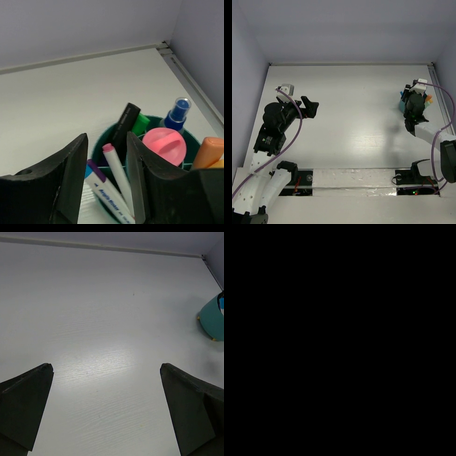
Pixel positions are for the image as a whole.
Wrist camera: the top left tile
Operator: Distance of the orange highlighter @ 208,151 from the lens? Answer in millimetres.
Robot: Approx. 196 mm
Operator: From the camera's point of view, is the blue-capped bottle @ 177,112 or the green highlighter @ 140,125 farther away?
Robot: The green highlighter
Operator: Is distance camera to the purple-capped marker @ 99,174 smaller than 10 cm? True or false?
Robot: False
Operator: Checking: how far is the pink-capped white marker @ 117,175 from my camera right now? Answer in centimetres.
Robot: Approx. 20.8 cm
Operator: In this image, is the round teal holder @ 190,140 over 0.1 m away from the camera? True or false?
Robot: True
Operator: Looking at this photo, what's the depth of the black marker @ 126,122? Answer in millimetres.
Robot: Approx. 243 mm
